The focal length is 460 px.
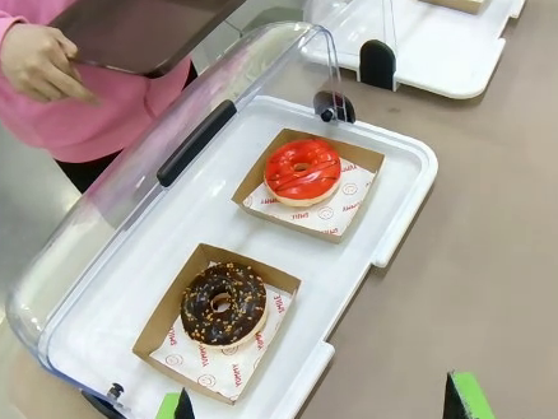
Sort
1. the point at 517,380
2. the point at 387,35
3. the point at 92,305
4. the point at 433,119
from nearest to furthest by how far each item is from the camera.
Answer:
the point at 517,380
the point at 92,305
the point at 433,119
the point at 387,35

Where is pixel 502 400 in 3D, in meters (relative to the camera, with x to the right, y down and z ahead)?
(0.213, 0.180, 0.377)

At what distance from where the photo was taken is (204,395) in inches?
16.83

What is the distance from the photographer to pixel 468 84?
60.7 centimetres

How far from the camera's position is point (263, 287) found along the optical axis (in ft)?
1.509

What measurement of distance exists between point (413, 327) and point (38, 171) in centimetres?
223.8

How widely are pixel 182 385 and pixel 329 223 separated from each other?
0.784 feet

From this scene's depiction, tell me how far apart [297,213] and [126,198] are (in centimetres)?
22.3

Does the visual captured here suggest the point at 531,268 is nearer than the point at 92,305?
Yes

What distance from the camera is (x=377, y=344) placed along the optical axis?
43.6 cm

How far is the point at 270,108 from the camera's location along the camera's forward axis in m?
0.650

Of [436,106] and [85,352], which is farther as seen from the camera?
[436,106]

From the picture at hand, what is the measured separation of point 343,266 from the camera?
48.5 cm

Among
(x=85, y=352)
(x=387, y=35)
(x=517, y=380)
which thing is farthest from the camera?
(x=387, y=35)

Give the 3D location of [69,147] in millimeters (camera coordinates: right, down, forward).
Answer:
(-364, -113, 742)

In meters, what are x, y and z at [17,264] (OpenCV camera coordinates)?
(-1.173, 0.219, 1.822)

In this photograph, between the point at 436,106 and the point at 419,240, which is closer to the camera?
the point at 419,240

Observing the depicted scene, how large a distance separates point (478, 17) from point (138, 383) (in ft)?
2.608

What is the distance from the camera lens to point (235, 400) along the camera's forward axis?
1.336 feet

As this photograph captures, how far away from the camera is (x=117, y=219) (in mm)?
351

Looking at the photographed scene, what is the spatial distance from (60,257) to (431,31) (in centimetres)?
67.5

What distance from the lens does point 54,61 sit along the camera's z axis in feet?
1.549

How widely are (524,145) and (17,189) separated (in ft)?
7.551
